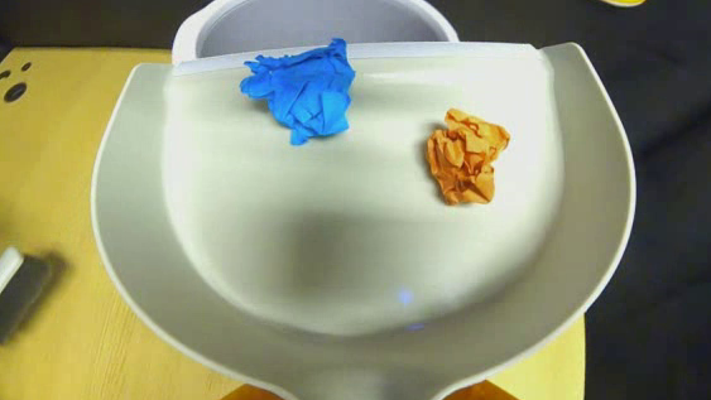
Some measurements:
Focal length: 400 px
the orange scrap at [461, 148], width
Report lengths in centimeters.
Approximately 2.9 cm.
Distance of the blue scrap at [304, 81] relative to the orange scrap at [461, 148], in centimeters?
It comes to 7.4 cm.
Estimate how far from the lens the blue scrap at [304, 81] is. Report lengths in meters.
Depth: 0.168 m.
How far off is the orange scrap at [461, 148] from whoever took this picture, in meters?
About 0.161 m from the camera.
